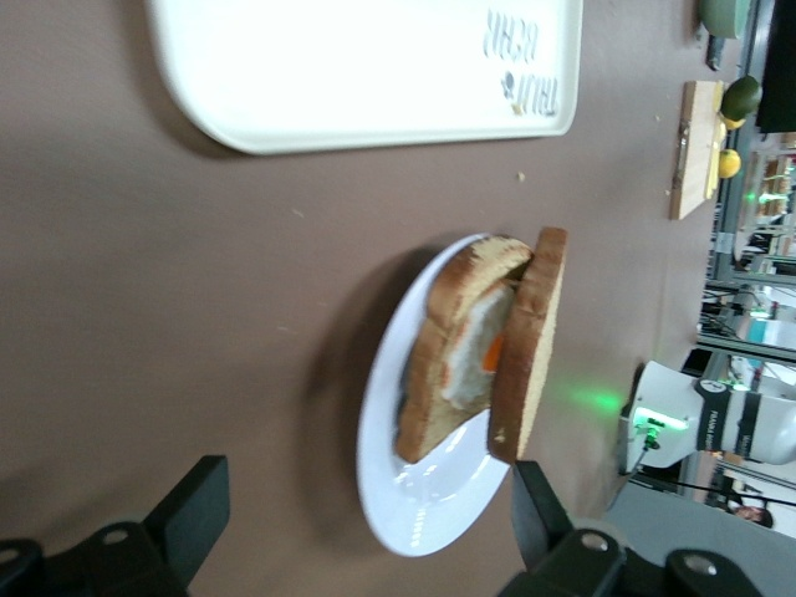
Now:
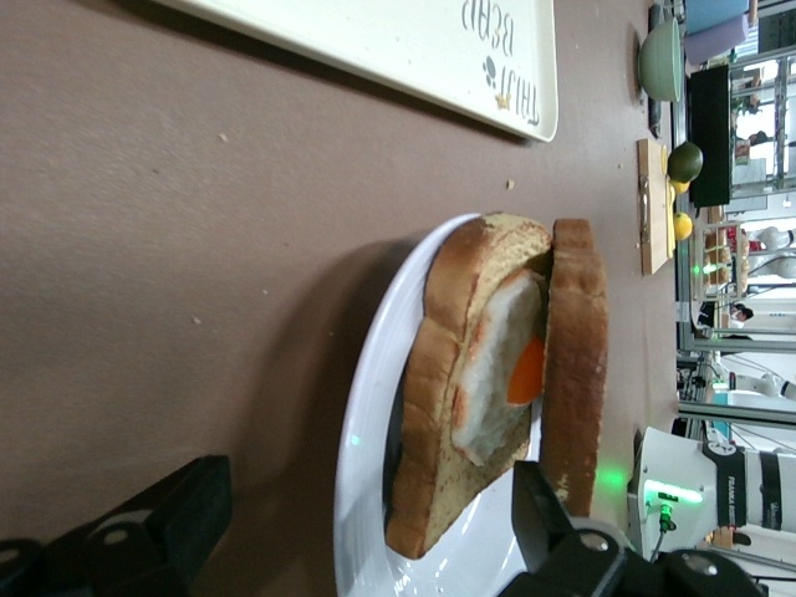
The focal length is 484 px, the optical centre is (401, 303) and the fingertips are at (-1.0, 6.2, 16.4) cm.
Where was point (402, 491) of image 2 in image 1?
[405, 422]
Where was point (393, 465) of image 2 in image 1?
[401, 404]
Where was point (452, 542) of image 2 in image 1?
[440, 453]
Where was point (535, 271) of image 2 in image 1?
[513, 279]
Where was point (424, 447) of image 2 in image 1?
[421, 398]
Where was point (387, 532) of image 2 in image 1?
[395, 445]
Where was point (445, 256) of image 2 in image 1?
[442, 280]
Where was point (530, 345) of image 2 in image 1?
[499, 336]
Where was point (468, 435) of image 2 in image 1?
[451, 392]
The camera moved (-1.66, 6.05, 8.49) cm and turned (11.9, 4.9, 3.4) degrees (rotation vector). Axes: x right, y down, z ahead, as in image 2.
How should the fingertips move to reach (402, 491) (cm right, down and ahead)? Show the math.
Match in image 1: (405, 422)
Lens distortion: small
Without the rotation = (405, 422) rotated by (-11.9, -4.9, -3.4) degrees = (373, 537)
Parallax in y = 537 - 491 = 46 px
Pixels from centre = 537 - 303 = 234 px
Depth = (focal length × move down - pixels from centre × move ahead) / parallax = (484 × 6.05 - 234 × 8.49) / 46 = (2928.2 - 1986.66) / 46 = 941.54 / 46 = 20.5 cm
Right of the camera = (x - centre x) × depth / focal length = (402 - 401) × 20.5 / 484 = 0.0 cm
Down from the camera = (y - centre y) × depth / focal length = (491 - 303) × 20.5 / 484 = 8.0 cm
From the fingertips = (right, down, depth) - fingertips = (0.0, 8.0, 20.5) - (-1.0, 6.2, 16.4) = (1.0, 1.8, 4.1) cm
Would closing now pinch that exact spot? no
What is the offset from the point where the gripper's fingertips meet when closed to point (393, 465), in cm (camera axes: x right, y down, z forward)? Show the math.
Match in image 1: (401, 404)
Lens distortion: small
Without the rotation = (401, 404) rotated by (-11.9, -4.9, -3.4) degrees = (368, 517)
Parallax in y = 517 - 465 = 52 px
Pixels from centre = 517 - 303 = 214 px
Depth = (focal length × move down - pixels from centre × move ahead) / parallax = (484 × 6.05 - 214 × 8.49) / 52 = (2928.2 - 1816.86) / 52 = 1111.34 / 52 = 21.4 cm
Right of the camera = (x - centre x) × depth / focal length = (393 - 401) × 21.4 / 484 = -0.4 cm
Down from the camera = (y - centre y) × depth / focal length = (465 - 303) × 21.4 / 484 = 7.2 cm
From the fingertips = (right, down, depth) - fingertips = (-0.4, 7.2, 21.4) - (-1.0, 6.2, 16.4) = (0.6, 1.0, 5.0) cm
Would closing now pinch that exact spot? no
